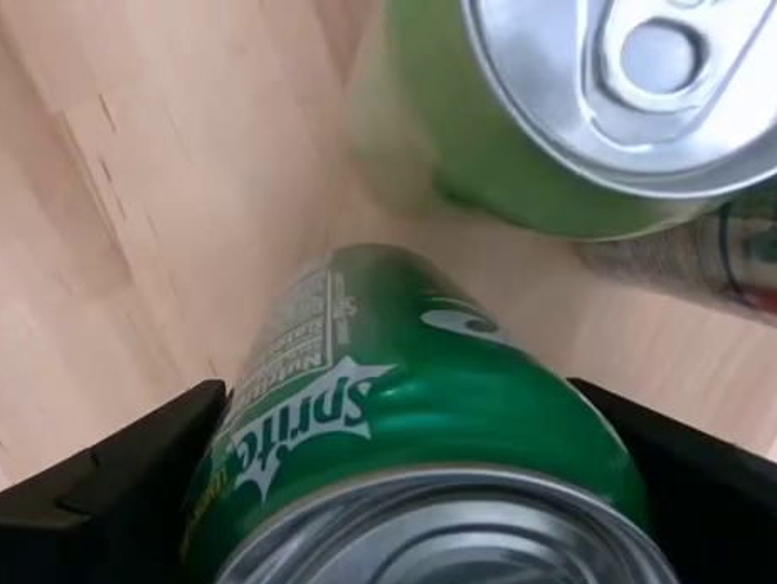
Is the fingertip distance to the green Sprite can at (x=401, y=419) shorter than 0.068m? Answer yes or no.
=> Yes.
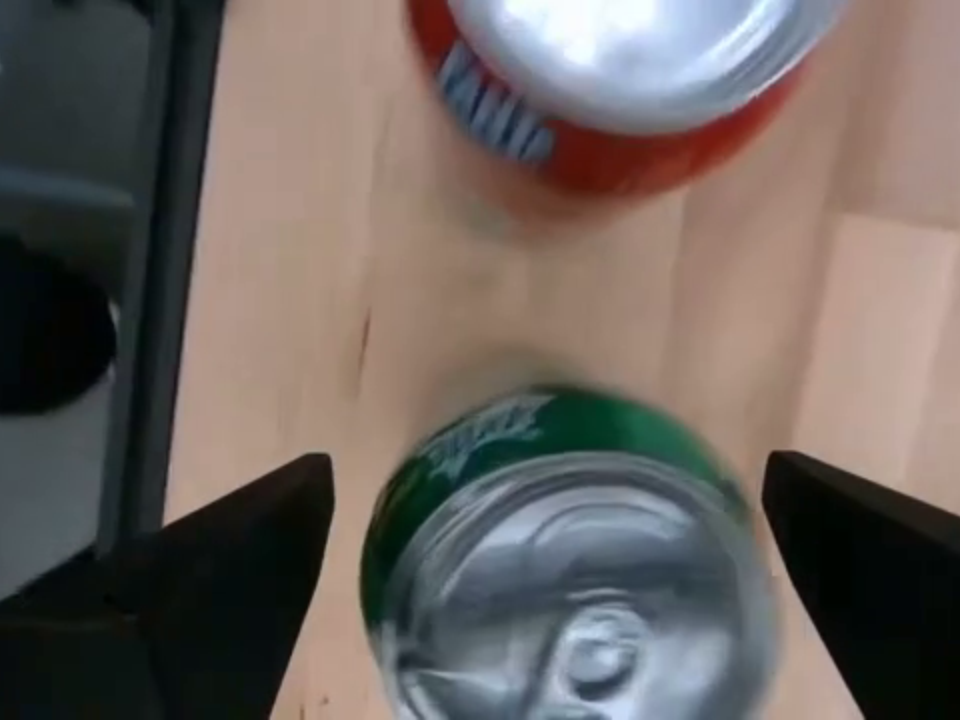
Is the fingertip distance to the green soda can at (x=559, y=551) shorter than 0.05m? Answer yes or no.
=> Yes.
